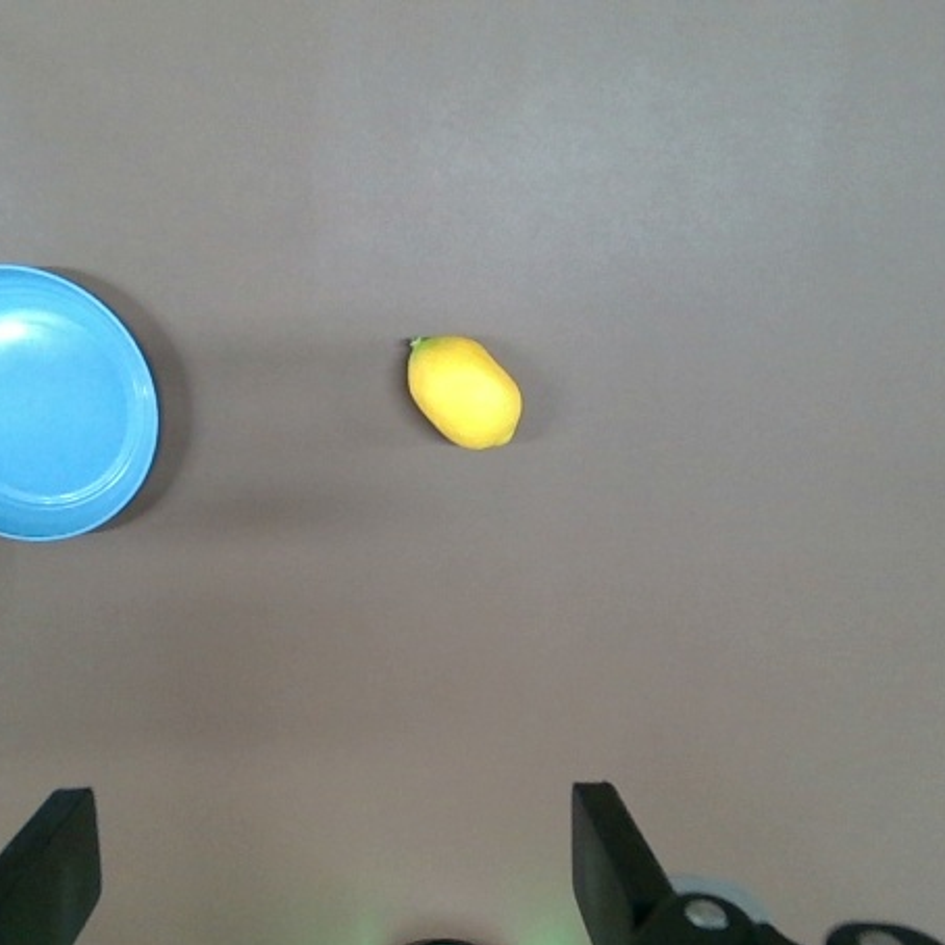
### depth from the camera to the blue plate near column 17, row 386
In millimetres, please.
591 mm from the camera.

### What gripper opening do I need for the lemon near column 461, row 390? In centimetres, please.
Just about 6 cm.

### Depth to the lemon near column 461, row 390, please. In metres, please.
Maybe 0.53 m.

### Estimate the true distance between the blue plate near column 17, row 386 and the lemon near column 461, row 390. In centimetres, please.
That's roughly 33 cm.

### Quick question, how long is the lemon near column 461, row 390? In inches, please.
I'd guess 4 in.

